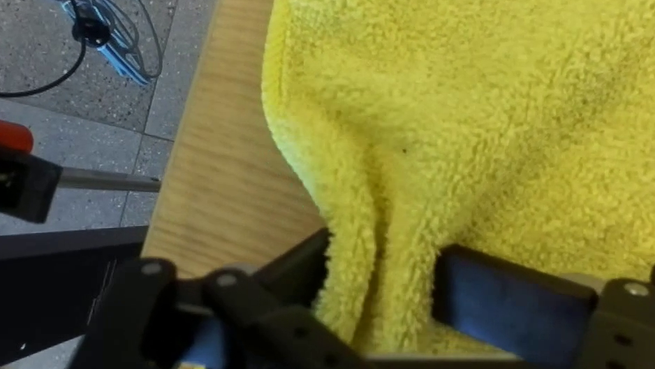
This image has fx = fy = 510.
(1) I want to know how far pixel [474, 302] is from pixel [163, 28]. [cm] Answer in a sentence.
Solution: Pixel [474, 302] and pixel [163, 28] are 97.3 centimetres apart.
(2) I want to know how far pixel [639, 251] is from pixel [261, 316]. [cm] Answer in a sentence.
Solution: Pixel [639, 251] and pixel [261, 316] are 9.6 centimetres apart.
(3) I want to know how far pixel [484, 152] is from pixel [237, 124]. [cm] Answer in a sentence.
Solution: Pixel [484, 152] and pixel [237, 124] are 7.6 centimetres apart.
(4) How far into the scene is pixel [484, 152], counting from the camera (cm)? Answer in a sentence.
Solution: From the lens, pixel [484, 152] is about 13.4 centimetres away.
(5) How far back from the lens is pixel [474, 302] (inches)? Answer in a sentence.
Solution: Measured from the camera, pixel [474, 302] is 5.2 inches away.
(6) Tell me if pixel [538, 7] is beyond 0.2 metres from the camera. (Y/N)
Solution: N
